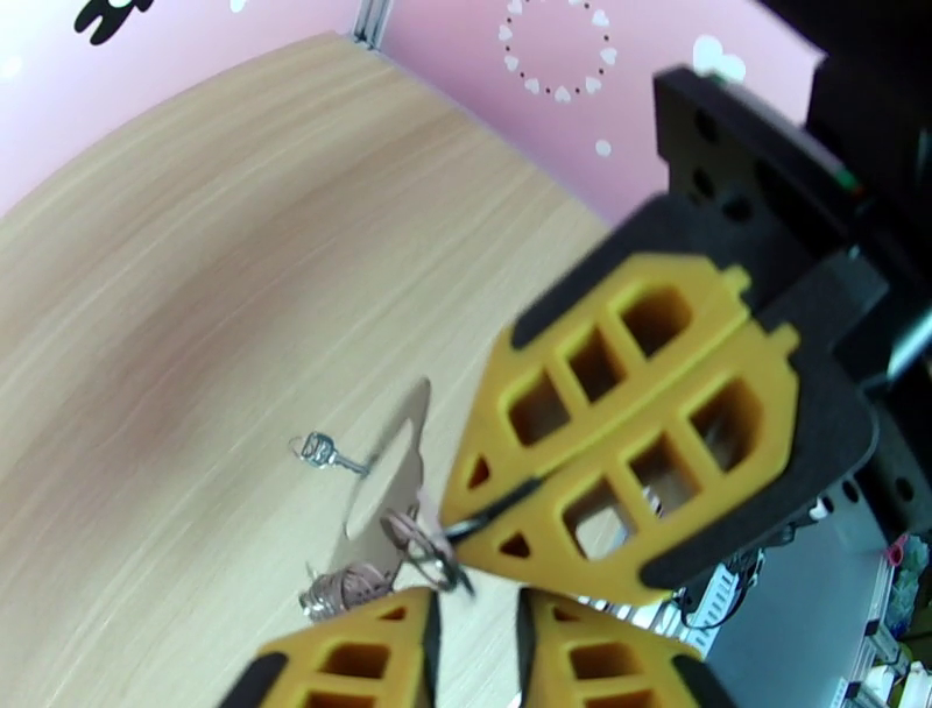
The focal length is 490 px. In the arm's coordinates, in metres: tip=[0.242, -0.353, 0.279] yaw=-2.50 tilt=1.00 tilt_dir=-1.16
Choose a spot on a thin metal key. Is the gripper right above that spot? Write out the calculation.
Thin metal key: at (318, 451)
Where the gripper would land: (487, 605)
Error right in the picture ≈ -0.031 m
Error up in the picture ≈ 0.108 m
Picture right, in the arm's axes = (cos(yaw), sin(yaw)) = (cos(-2.50), sin(-2.50)) = (-0.801, -0.598)
Picture up, in the arm's axes = (-sin(yaw), cos(yaw)) = (0.598, -0.801)
Move = error right · picture right + error up · picture up = -0.031 · (-0.801, -0.598) + 0.108 · (0.598, -0.801) = (0.089, -0.068) m
Goal = tip + move = (0.242, -0.353) + (0.089, -0.068) = (0.331, -0.421) m
Length of the move = √(0.089² + (-0.068)²) = 0.112 m
Lined up (within 0.02 m)? 0.112 ≥ 0.02, so no
